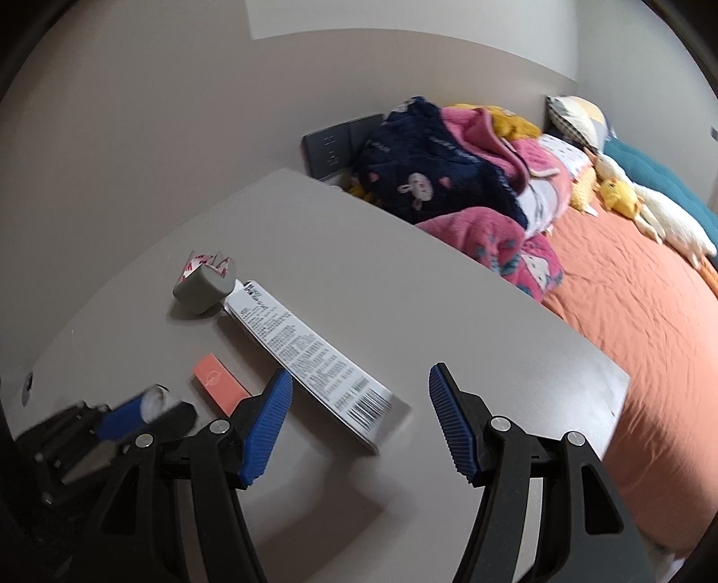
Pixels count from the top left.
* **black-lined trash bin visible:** no
* **long white printed box position in the image:** 314,354
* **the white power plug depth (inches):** no white power plug visible
* **the small grey block camera distance (inches):** 7.0
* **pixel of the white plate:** not found
* **distance from camera to the flat orange packet (inches):** 5.8
